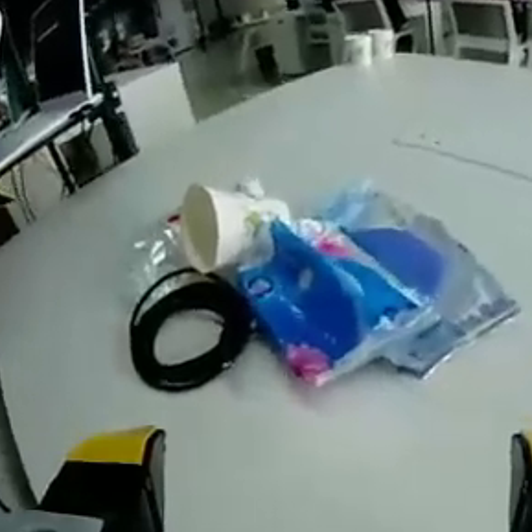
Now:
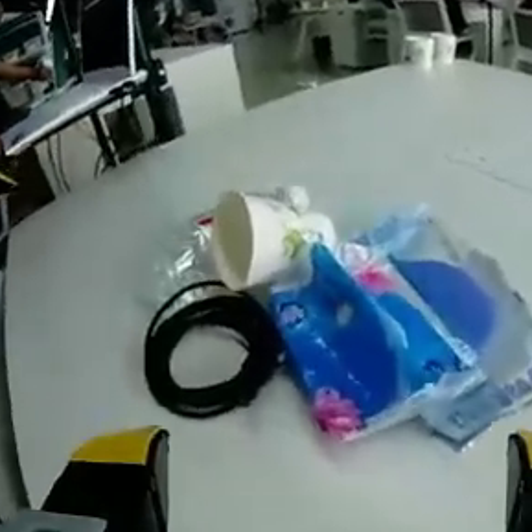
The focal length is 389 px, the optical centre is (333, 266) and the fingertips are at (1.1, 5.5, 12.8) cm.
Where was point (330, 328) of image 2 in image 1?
[294, 293]
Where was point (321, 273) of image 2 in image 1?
[281, 246]
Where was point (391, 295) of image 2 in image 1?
[346, 259]
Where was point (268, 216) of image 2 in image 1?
[229, 202]
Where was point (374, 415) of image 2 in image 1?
[341, 357]
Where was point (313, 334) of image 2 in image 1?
[280, 299]
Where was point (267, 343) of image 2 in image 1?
[240, 316]
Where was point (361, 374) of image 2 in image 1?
[325, 325]
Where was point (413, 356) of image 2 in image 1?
[371, 304]
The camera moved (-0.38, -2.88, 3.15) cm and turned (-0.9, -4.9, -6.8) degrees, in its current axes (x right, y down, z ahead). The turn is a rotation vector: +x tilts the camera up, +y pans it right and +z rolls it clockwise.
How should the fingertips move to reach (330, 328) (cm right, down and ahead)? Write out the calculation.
Match in image 1: (294, 293)
Lens distortion: small
With the camera's turn undone = (294, 293) rotated by (0.9, 4.9, 6.8) degrees = (325, 284)
Disparity in y = 284 − 328 = -44 px
Pixels from centre = 284 − 266 = 18 px
Depth = (focal length × move down − pixels from centre × move ahead) / disparity = (389 × (-2.88) − 18 × 3.15) / (-44) = (-1120.32 − 56.7) / (-44) = -1177.02 / (-44) = 26.8 cm
Right of the camera = (x − centre x) × depth / focal length = (330 − 333) × 26.8 / 389 = -0.2 cm
Down from the camera = (y − centre y) × depth / focal length = (328 − 266) × 26.8 / 389 = 4.3 cm
From the fingertips = (right, down, depth) − fingertips = (-0.2, 4.3, 26.8) − (1.1, 5.5, 12.8) = (-1.3, -1.2, 14.0) cm
Between the fingers? no
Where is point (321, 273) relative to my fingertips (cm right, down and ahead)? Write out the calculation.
Match in image 1: (281, 246)
Lens distortion: small
With the camera's turn undone = (281, 246) rotated by (0.9, 4.9, 6.8) degrees = (318, 236)
Disparity in y = 236 − 273 = -37 px
Pixels from centre = 236 − 266 = -30 px
Depth = (focal length × move down − pixels from centre × move ahead) / disparity = (389 × (-2.88) − (-30) × 3.15) / (-37) = (-1120.32 − (-94.5)) / (-37) = -1025.82 / (-37) = 27.7 cm
Right of the camera = (x − centre x) × depth / focal length = (321 − 333) × 27.7 / 389 = -0.9 cm
Down from the camera = (y − centre y) × depth / focal length = (273 − 266) × 27.7 / 389 = 0.5 cm
From the fingertips = (right, down, depth) − fingertips = (-0.9, 0.5, 27.7) − (1.1, 5.5, 12.8) = (-2.0, -5.0, 14.9) cm
Between the fingers? no
